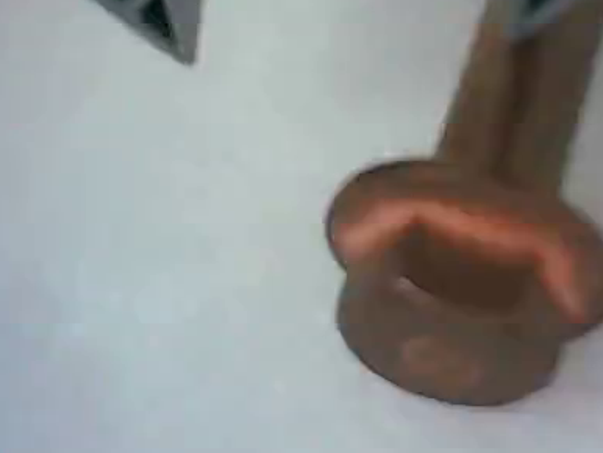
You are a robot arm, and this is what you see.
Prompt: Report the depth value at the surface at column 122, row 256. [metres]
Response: About 0.147 m

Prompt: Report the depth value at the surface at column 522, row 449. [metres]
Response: About 0.227 m

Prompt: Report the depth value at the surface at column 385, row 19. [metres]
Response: About 0.137 m

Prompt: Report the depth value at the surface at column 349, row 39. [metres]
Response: About 0.137 m

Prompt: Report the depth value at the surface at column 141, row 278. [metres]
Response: About 0.152 m

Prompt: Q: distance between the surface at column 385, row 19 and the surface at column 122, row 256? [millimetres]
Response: About 72 mm

